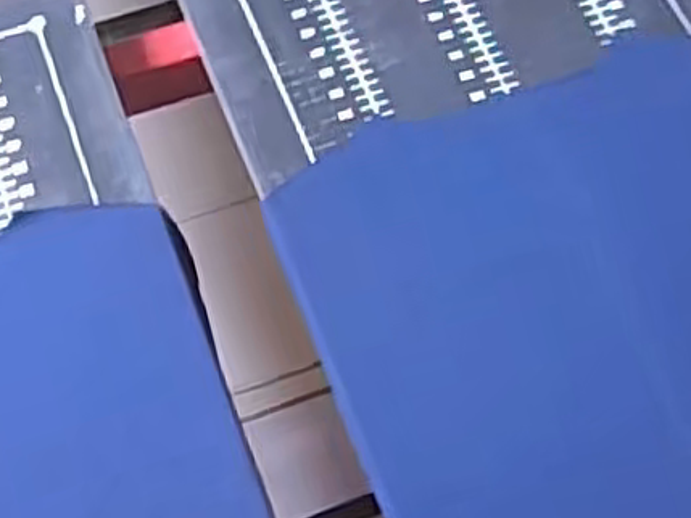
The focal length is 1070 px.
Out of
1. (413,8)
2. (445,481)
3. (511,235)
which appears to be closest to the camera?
(445,481)

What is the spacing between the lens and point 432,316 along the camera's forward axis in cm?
76.7

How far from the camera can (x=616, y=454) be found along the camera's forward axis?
721 mm

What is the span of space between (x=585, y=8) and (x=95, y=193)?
420mm

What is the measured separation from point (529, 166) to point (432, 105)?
3.49 inches

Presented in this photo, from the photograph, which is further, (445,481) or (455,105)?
(455,105)

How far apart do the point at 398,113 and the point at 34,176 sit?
0.277 m

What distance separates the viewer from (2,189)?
78.5 centimetres

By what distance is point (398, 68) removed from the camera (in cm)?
83.8

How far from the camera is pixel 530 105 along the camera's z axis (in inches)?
32.40

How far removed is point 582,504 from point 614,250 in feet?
0.604

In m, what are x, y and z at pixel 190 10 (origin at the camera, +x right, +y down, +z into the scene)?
(-0.125, -0.201, 0.864)

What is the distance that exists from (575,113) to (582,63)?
0.162 ft

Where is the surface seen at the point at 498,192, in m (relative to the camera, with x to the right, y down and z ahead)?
(0.115, -0.050, 0.798)

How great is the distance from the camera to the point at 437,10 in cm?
86.3

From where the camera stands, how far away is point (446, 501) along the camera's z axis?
70.9cm

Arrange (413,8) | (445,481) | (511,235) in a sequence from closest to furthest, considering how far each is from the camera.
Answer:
(445,481) → (511,235) → (413,8)

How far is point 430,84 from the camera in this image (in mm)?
834

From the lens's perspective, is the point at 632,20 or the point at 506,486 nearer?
the point at 506,486

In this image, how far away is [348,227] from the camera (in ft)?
2.569

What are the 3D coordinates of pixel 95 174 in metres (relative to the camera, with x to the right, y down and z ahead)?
(-0.184, -0.062, 0.789)

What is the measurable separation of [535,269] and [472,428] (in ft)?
0.419

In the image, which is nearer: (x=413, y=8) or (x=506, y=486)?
(x=506, y=486)
